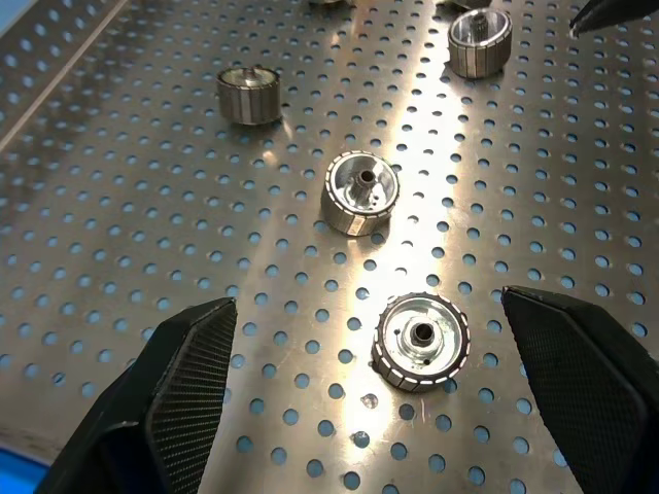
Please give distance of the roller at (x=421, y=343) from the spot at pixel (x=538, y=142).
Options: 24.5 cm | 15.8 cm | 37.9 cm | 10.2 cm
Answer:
15.8 cm
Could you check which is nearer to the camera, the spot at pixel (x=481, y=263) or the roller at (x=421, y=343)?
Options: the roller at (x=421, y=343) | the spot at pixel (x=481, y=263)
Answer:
the roller at (x=421, y=343)
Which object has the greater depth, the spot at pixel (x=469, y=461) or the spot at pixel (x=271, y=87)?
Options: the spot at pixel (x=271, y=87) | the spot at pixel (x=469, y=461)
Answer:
the spot at pixel (x=271, y=87)
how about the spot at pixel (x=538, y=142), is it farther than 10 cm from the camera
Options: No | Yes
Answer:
Yes
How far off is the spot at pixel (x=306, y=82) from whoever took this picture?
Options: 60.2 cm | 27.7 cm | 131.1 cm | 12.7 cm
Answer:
27.7 cm
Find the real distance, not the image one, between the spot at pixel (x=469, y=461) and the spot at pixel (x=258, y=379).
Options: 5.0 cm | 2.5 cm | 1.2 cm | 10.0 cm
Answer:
10.0 cm
